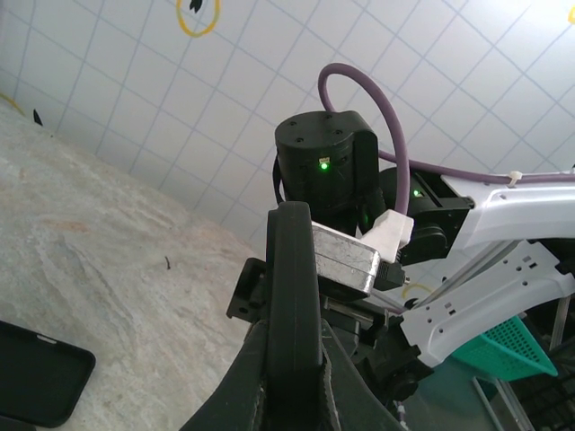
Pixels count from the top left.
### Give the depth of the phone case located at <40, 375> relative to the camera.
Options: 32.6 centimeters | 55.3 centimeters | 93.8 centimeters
32.6 centimeters

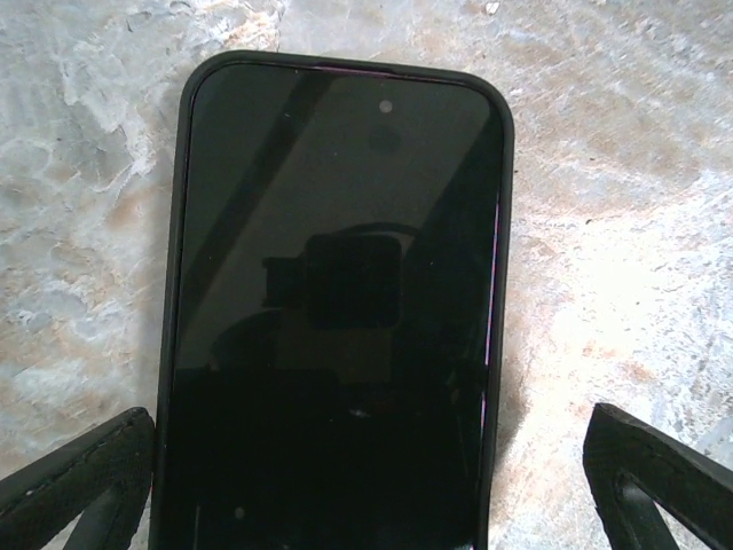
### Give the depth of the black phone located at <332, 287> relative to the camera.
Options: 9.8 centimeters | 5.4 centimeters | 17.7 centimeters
9.8 centimeters

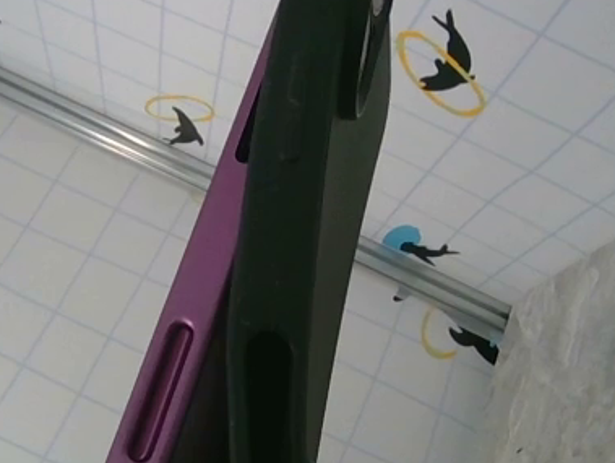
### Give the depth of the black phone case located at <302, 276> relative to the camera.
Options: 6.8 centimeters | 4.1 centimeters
6.8 centimeters

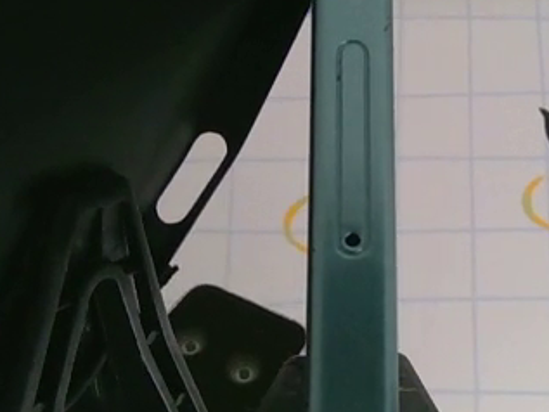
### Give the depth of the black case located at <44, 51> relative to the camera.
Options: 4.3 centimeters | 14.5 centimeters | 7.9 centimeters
7.9 centimeters

